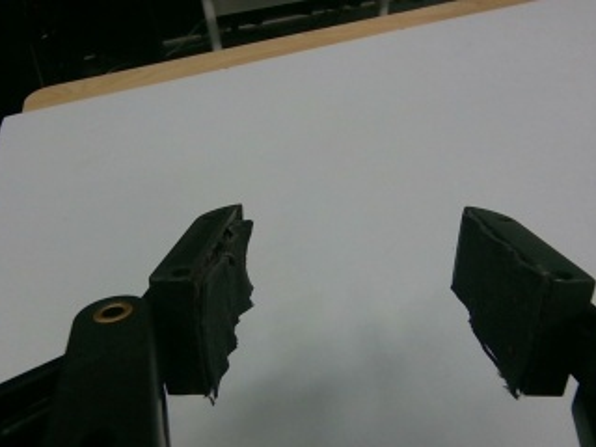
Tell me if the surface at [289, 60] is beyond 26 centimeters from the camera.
Yes.
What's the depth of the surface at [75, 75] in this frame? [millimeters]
1737 millimeters.
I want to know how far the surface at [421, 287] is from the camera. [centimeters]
20.6 centimeters.
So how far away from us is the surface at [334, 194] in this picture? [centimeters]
26.0 centimeters.
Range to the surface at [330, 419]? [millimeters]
165 millimeters.
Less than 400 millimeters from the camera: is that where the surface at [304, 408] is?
Yes.
